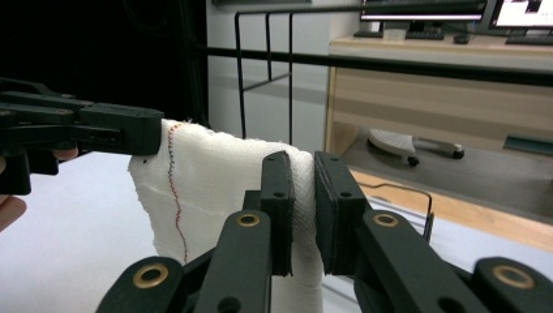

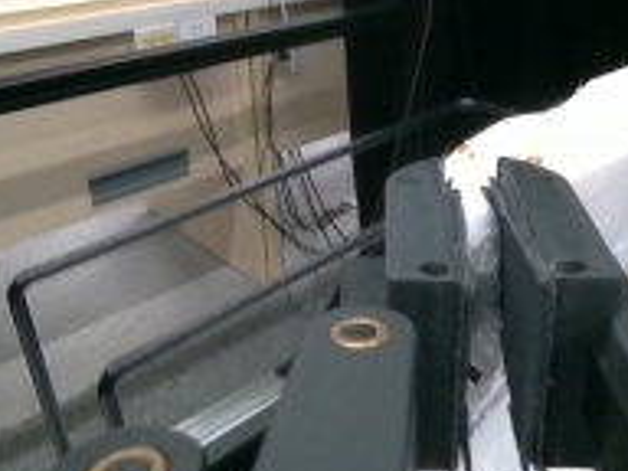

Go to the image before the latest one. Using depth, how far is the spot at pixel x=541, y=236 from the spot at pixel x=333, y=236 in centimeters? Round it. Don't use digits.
forty-seven centimetres
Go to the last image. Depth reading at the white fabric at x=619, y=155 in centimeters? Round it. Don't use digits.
twelve centimetres
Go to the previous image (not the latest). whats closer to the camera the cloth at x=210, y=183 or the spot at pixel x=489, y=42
the cloth at x=210, y=183
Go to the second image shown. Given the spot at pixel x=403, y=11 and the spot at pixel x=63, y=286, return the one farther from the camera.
the spot at pixel x=63, y=286
